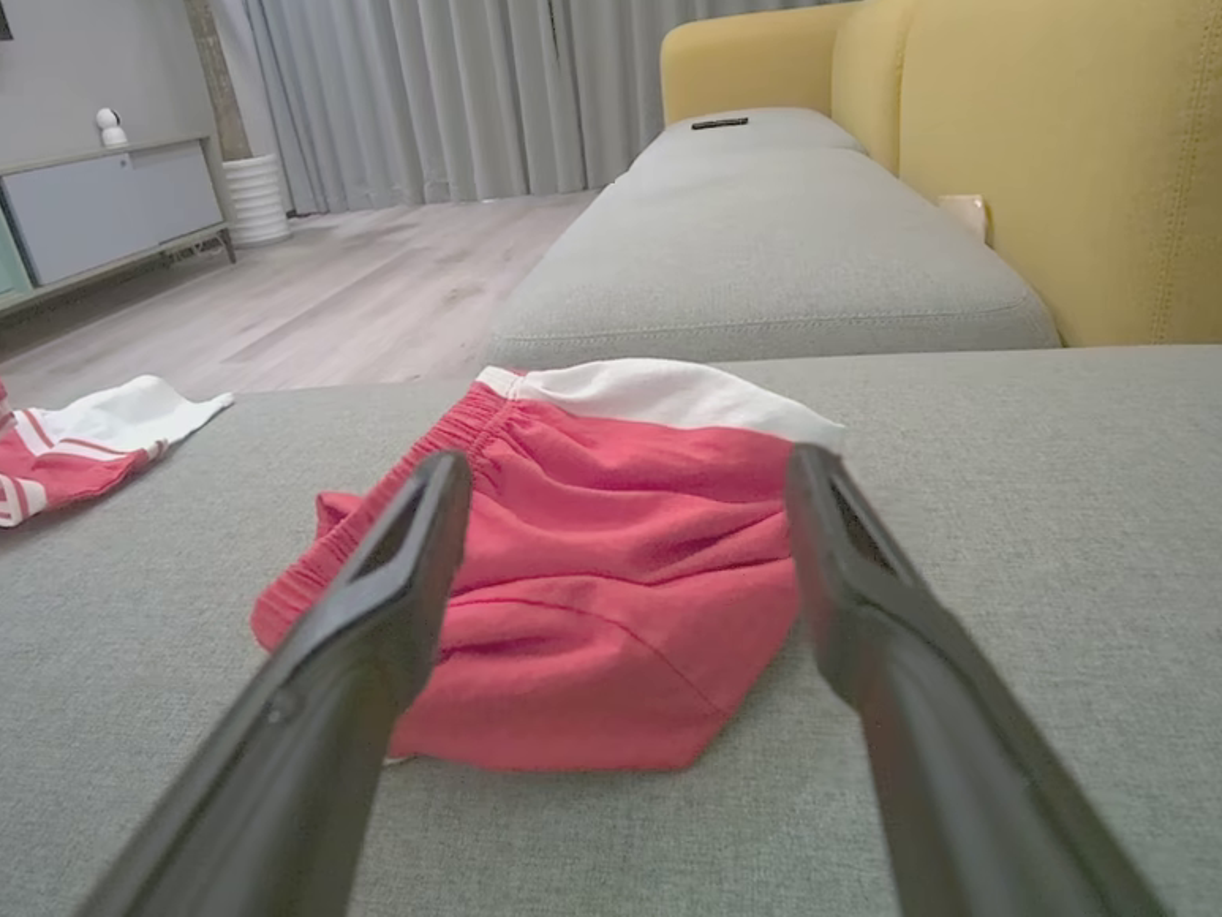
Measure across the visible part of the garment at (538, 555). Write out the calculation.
True span ≈ 13.7 cm
Opposite edges: (485, 765), (588, 364)
Span in pixels = √((588 − 485)² + (765 − 364)²) = 414 px
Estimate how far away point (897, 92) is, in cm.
163.3
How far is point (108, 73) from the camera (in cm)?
302.7
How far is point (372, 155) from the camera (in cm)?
410.7
